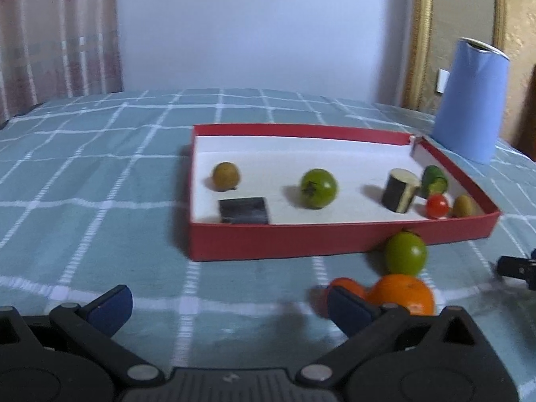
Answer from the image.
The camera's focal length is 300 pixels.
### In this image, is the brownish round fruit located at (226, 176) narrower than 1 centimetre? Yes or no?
no

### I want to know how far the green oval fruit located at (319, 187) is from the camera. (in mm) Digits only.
240

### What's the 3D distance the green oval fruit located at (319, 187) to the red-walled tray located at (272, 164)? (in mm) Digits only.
91

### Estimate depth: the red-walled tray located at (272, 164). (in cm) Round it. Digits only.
32

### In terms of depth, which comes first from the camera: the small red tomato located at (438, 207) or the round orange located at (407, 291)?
round orange

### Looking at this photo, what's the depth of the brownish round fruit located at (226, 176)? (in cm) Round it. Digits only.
26

